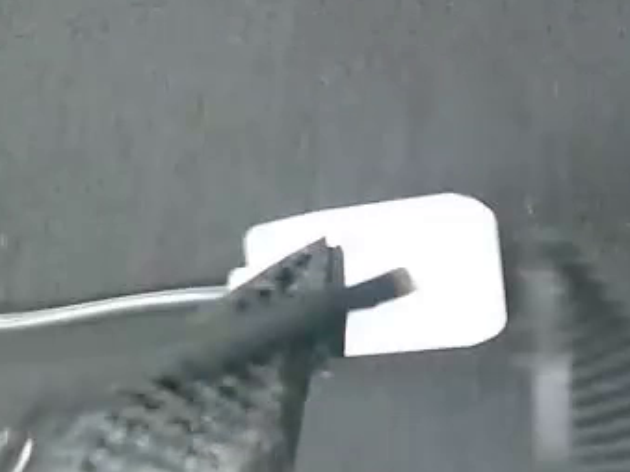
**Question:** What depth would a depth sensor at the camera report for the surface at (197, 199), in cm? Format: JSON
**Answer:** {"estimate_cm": 21.4}

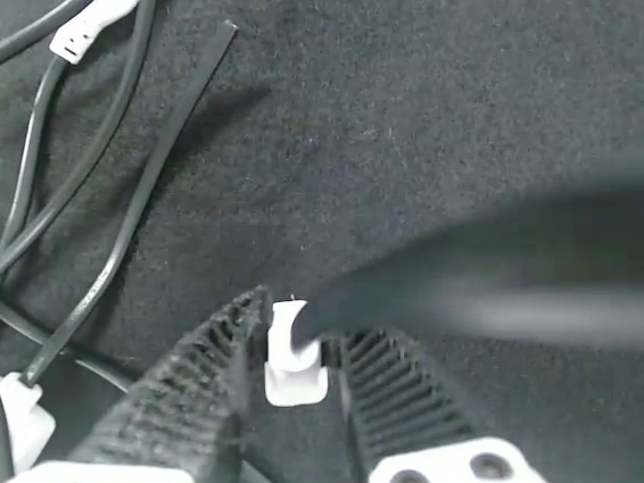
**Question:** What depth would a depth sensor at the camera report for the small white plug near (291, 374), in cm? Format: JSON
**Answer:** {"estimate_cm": 11.7}

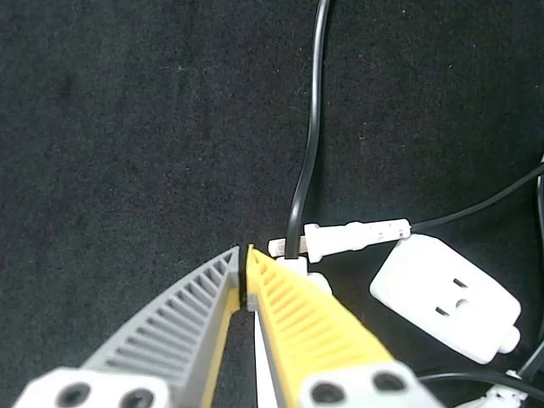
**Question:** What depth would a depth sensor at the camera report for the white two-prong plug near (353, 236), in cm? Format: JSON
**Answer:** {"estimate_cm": 14.1}

